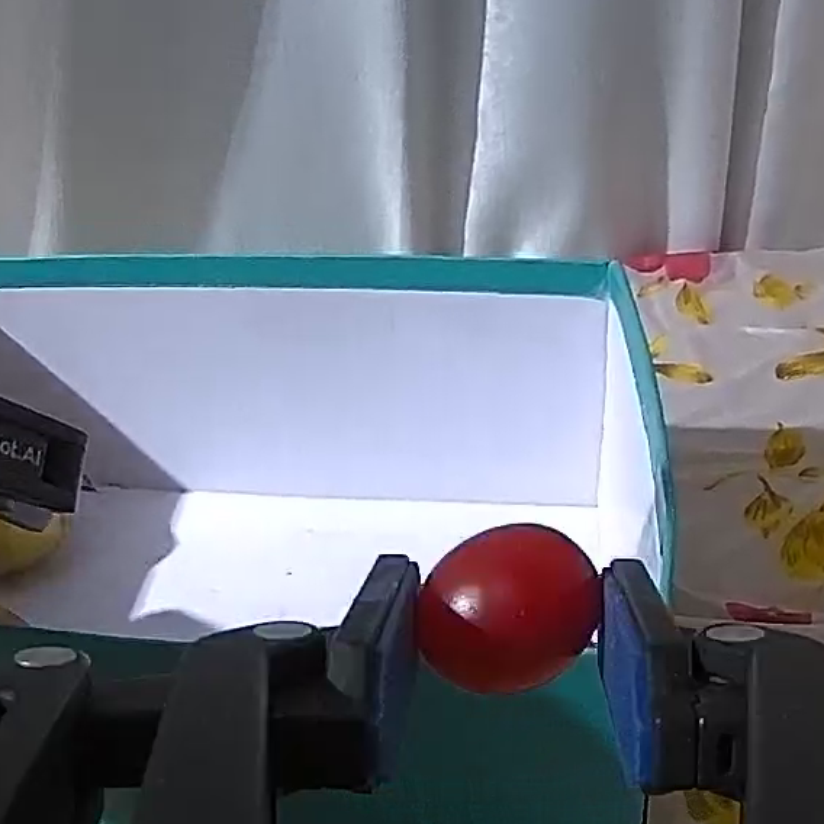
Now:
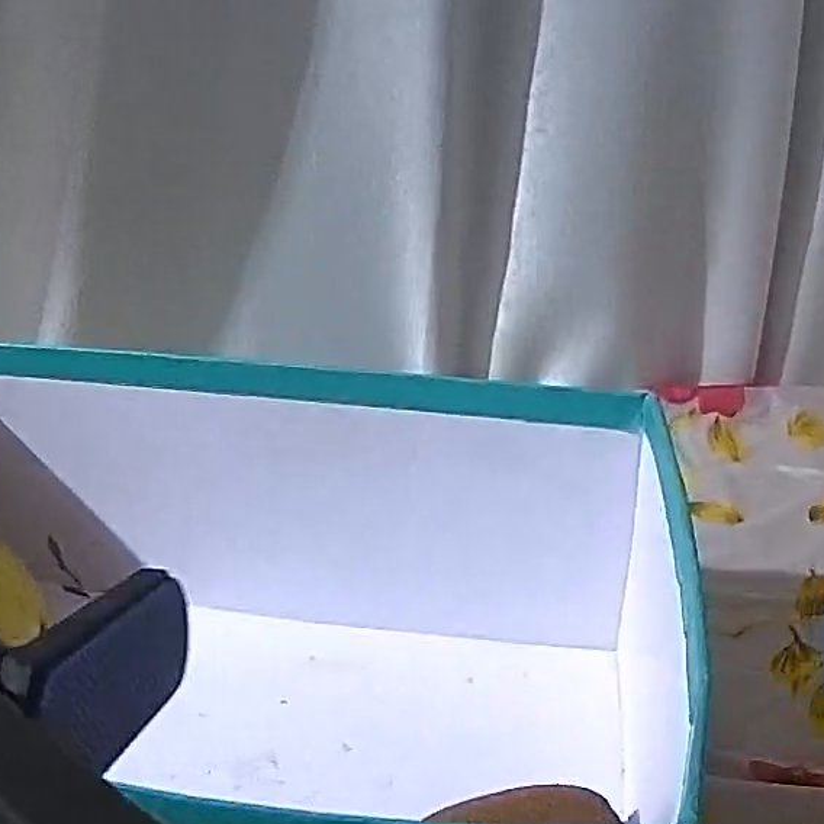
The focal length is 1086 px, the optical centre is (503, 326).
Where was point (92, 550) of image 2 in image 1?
[98, 447]
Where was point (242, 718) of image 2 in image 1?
[251, 591]
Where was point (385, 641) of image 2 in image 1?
[378, 510]
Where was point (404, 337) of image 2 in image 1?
[379, 222]
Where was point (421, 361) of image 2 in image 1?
[397, 244]
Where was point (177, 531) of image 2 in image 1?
[175, 417]
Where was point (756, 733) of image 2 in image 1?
[731, 576]
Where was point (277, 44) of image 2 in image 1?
out of view
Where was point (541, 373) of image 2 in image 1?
[514, 245]
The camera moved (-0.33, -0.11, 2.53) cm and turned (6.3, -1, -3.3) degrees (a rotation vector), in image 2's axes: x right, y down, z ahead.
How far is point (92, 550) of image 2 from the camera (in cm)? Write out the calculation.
Same point in image 1: (98, 447)
Lens distortion: too large to triangulate
Depth by eye: about 41.0 cm
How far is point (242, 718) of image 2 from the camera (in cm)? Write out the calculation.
Same point in image 1: (251, 591)
Lens distortion: too large to triangulate
Depth by eye: about 35.3 cm
